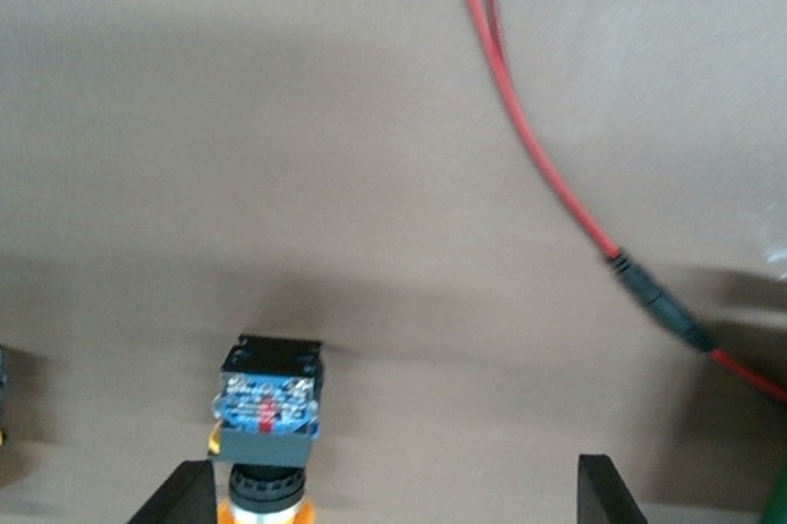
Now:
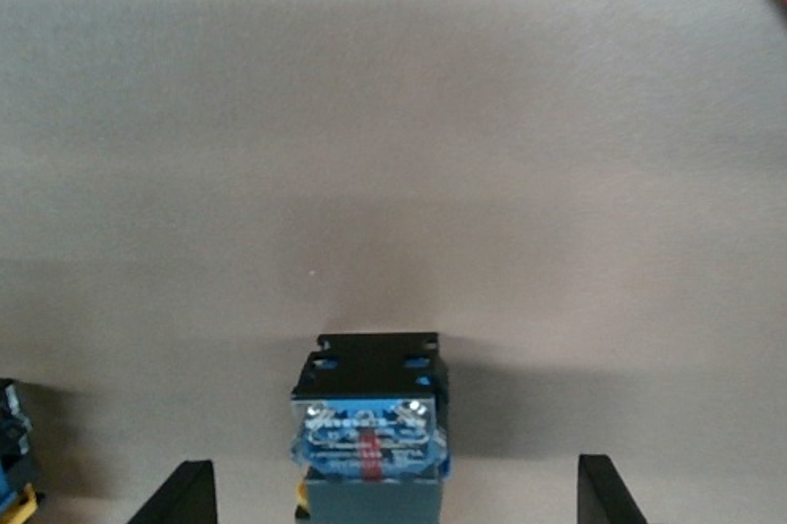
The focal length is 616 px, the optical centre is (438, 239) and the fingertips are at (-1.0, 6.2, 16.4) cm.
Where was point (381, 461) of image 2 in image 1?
[273, 419]
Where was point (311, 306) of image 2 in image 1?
[234, 315]
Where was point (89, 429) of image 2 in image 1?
[52, 388]
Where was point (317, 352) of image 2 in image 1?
[238, 345]
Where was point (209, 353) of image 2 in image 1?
[158, 339]
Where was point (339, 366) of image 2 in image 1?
[252, 355]
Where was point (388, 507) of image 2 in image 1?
[273, 451]
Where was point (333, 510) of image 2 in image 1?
[235, 451]
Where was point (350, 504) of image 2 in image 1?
[248, 447]
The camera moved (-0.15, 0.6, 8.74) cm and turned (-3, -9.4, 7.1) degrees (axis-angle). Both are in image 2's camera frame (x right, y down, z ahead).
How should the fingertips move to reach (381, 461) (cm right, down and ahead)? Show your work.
In image 1: (273, 419)
Lens distortion: small
With the camera's turn undone = (273, 419) rotated by (3, 9.4, -7.1) degrees = (399, 392)
Disparity in y = 392 - 461 = -69 px
Pixels from centre = 392 - 239 = 153 px
Depth = (focal length * move down - pixels from centre * move ahead) / disparity = (616 * 0.6 - 153 * 8.74) / (-69) = (369.6 - 1337.22) / (-69) = -967.62 / (-69) = 14.0 cm
Right of the camera = (x - centre x) * depth / focal length = (381 - 438) * 14.0 / 616 = -1.3 cm
Down from the camera = (y - centre y) * depth / focal length = (461 - 239) * 14.0 / 616 = 5.0 cm
From the fingertips = (right, down, depth) - fingertips = (-1.3, 5.0, 14.0) - (-1.0, 6.2, 16.4) = (-0.3, -1.2, -2.4) cm
Would the fingertips close on that exact spot? maybe
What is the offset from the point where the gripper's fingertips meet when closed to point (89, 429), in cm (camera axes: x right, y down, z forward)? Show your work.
In image 1: (52, 388)
Lens distortion: small
With the camera's turn undone = (52, 388) rotated by (3, 9.4, -7.1) degrees = (201, 380)
Disparity in x = 201 - 89 = 112 px
Pixels from centre = 201 - 438 = -237 px
Depth = (focal length * move right - pixels from centre * move ahead) / disparity = (616 * (-0.15) - (-237) * 8.74) / 112 = (-92.4 - (-2071.38)) / 112 = 1978.98 / 112 = 17.7 cm
Right of the camera ~ -10.2 cm
Down from the camera ~ 5.5 cm
From the fingertips = (right, down, depth) - fingertips = (-10.2, 5.5, 17.7) - (-1.0, 6.2, 16.4) = (-9.2, -0.7, 1.3) cm
Would the fingertips close on that exact spot? no
